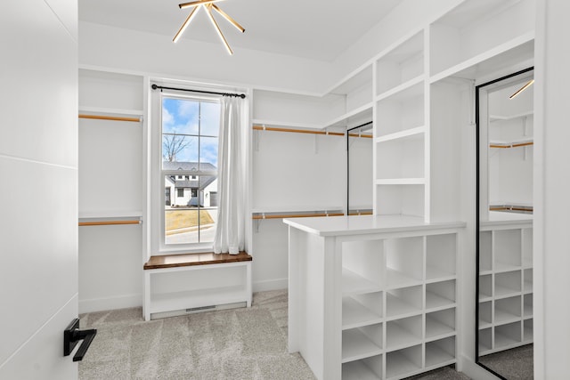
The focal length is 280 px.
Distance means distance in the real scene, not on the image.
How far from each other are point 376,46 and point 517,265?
7.61 ft

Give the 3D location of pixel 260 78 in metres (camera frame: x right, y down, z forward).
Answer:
(-0.29, -1.32, 3.34)

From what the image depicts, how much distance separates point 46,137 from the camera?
62 cm

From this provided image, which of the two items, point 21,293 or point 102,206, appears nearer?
point 21,293

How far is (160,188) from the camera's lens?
3080mm

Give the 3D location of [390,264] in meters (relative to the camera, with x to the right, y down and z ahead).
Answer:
(0.80, 0.57, 2.14)

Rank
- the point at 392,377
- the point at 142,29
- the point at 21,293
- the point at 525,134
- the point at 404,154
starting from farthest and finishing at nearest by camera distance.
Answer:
the point at 142,29, the point at 404,154, the point at 392,377, the point at 525,134, the point at 21,293

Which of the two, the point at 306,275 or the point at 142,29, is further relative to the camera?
the point at 142,29

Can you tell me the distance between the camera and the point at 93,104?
9.15 ft

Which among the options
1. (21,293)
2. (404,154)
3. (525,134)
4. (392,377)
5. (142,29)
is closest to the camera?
(21,293)

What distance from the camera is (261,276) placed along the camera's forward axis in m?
3.35

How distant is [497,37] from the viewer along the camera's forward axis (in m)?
1.76

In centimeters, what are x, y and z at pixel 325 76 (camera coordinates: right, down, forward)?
(52, -147, 363)

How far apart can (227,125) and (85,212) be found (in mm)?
1614

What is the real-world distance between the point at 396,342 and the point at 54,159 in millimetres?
2005

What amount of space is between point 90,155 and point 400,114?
2.95 m

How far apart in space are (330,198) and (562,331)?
10.0 ft

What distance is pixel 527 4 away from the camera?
5.22ft

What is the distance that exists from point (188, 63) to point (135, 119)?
0.87 m

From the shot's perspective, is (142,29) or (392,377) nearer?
(392,377)

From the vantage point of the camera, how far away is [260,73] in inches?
131

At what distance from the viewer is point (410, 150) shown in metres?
2.39

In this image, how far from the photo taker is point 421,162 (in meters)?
2.30
